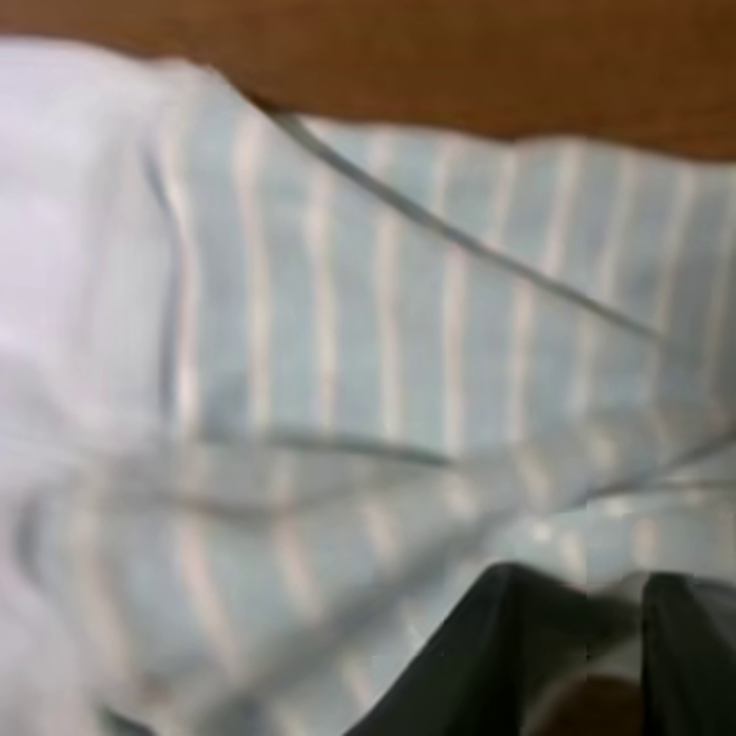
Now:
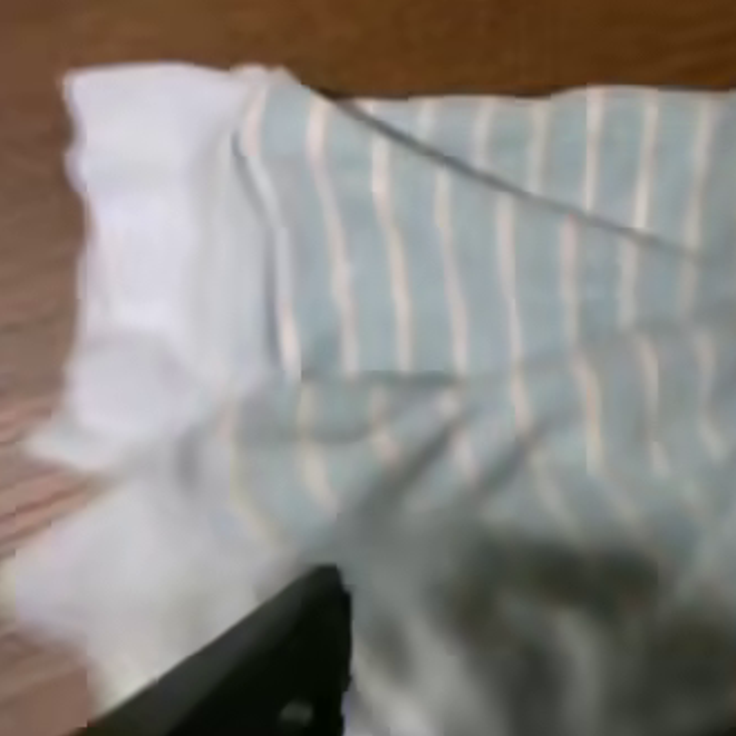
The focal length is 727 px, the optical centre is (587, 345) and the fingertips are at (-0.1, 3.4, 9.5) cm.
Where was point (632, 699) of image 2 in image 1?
out of view
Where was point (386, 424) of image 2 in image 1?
[292, 506]
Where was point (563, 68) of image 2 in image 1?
[538, 113]
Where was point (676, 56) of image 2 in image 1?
[662, 118]
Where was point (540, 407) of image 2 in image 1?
[483, 504]
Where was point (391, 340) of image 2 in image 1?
[310, 397]
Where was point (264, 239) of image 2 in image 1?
[170, 265]
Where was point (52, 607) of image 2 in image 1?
out of view
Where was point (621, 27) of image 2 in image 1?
[608, 78]
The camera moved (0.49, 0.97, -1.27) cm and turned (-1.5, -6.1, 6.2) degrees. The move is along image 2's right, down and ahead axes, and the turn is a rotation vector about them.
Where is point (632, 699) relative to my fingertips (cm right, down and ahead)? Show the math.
In image 1: out of view, so can't triangulate
Estimated depth ≈ 12.1 cm
Right of the camera = (x - centre x) · depth / focal length = (632 - 587) · 12.1 / 727 = 0.7 cm
Down from the camera = (y - centre y) · depth / focal length = (699 - 345) · 12.1 / 727 = 5.9 cm
From the fingertips = (right, down, depth) - fingertips = (0.7, 5.9, 12.1) - (-0.1, 3.4, 9.5) = (0.8, 2.5, 2.6) cm
Between the fingers? no
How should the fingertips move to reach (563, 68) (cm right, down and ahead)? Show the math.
In image 1: (538, 113)
Lens distortion: small
Corrected for the turn = (538, 113) rotated by (1.5, 6.1, -6.2) degrees = (589, 95)
Shift in y = 95 - 68 = 27 px
Pixels from centre = 95 - 345 = -250 px
Depth = (focal length · move down - pixels from centre · move ahead) / shift = (727 · 0.97 - (-250) · (-1.27)) / 27 = (705.19 - 317.5) / 27 = 387.69 / 27 = 14.4 cm
Right of the camera = (x - centre x) · depth / focal length = (563 - 587) · 14.4 / 727 = -0.5 cm
Down from the camera = (y - centre y) · depth / focal length = (68 - 345) · 14.4 / 727 = -5.5 cm
From the fingertips = (right, down, depth) - fingertips = (-0.5, -5.5, 14.4) - (-0.1, 3.4, 9.5) = (-0.4, -8.9, 4.9) cm
Between the fingers? no
